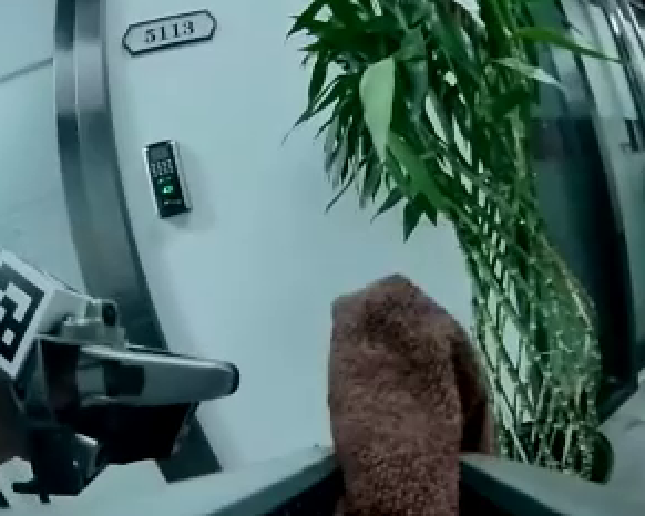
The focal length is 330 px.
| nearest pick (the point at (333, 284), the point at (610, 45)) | The point at (333, 284) |
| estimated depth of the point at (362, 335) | 92 millimetres |
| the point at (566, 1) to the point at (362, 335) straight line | 2340 millimetres |
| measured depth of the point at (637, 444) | 914 millimetres |
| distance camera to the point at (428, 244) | 960 millimetres |
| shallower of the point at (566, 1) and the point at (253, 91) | The point at (253, 91) |
